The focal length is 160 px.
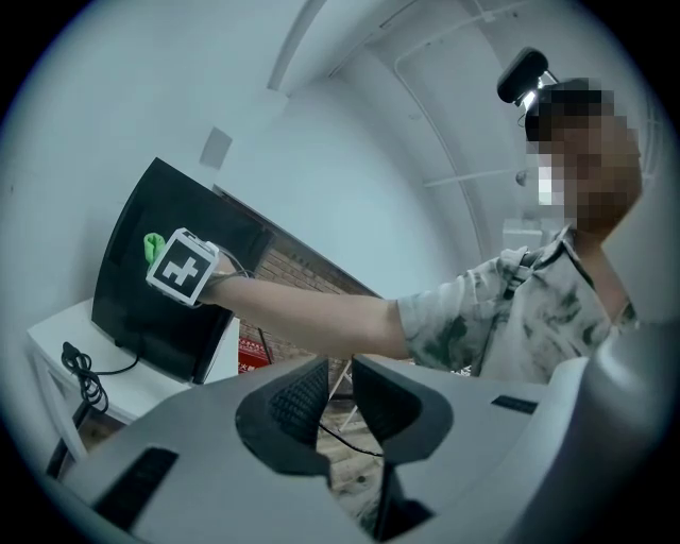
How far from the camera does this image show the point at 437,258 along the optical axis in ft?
7.94

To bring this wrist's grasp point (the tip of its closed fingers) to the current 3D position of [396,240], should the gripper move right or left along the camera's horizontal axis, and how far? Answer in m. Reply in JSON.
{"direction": "right", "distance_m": 0.649}

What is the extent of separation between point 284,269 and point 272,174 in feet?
2.38

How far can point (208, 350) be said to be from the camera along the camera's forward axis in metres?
0.33

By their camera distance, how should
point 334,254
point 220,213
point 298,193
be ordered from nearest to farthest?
point 220,213
point 298,193
point 334,254

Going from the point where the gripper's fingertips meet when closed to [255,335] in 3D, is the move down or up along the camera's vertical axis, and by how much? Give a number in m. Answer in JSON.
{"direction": "down", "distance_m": 0.459}

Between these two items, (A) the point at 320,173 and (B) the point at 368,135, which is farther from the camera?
(B) the point at 368,135

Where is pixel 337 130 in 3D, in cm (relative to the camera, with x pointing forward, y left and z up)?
(118.9, 2.8, 132.7)

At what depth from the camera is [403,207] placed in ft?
5.89

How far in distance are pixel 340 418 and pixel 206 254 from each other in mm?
2127

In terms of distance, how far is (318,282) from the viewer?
144.8 centimetres

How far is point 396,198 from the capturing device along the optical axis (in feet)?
5.63

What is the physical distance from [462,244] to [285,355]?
3.44m

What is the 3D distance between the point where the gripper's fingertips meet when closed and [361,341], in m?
0.12

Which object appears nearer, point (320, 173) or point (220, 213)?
point (220, 213)

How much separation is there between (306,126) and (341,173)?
0.50 meters

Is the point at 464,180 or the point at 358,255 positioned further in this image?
the point at 464,180

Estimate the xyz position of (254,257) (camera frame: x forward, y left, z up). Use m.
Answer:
(0.363, 0.210, 0.039)

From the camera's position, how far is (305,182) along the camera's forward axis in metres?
1.12

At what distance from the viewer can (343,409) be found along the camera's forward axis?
1.61 meters

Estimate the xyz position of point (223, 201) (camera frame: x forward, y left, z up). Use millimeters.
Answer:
(310, 275, 170)

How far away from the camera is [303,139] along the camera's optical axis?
1.05 m

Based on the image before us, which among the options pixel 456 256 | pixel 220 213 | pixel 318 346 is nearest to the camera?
pixel 318 346

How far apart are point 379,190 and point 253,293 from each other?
5.591 feet

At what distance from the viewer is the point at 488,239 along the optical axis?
2249 mm

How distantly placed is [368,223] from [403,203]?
67.0 cm

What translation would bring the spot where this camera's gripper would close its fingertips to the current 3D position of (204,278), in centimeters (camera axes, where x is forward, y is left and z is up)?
(5.7, 17.9, 4.7)
